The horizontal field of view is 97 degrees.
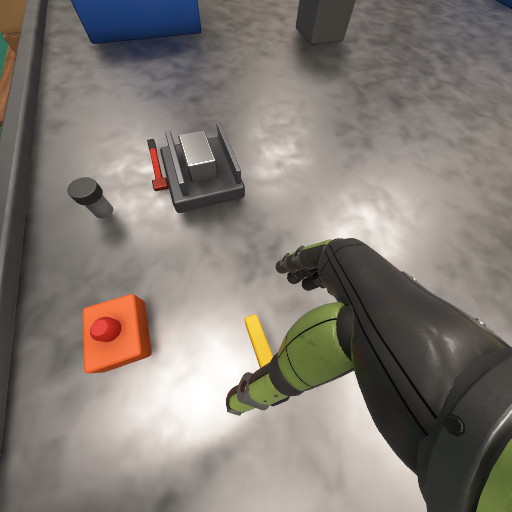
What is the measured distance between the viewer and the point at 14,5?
1.55 metres

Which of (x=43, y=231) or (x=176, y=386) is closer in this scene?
(x=176, y=386)

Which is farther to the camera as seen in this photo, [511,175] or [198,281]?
[511,175]

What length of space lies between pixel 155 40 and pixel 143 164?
0.64 meters

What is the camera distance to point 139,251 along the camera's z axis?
457mm

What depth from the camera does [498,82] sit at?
2.644 feet

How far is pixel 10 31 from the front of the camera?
1.64 meters

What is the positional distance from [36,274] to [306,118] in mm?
760

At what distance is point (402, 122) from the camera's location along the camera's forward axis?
2.231 feet

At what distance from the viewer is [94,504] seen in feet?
0.97

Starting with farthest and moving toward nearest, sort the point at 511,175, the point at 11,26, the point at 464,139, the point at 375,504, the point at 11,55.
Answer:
the point at 11,55 > the point at 11,26 > the point at 464,139 > the point at 511,175 > the point at 375,504

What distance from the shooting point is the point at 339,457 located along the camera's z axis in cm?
32.7

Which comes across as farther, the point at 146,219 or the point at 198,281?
the point at 146,219

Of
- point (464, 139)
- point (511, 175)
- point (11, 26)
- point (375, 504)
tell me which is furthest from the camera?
point (11, 26)

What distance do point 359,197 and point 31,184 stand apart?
770 millimetres

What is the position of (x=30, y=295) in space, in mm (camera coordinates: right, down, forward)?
(-411, 72, 409)

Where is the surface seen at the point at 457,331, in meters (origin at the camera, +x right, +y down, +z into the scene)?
(0.057, 0.021, 0.064)

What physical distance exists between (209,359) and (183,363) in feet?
0.14

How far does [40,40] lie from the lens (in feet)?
2.50

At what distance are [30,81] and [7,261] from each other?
0.59 meters

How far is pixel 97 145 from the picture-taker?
1.911 ft

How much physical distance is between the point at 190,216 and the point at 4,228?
0.34 metres

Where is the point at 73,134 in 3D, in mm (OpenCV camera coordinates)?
(-485, -323, 596)
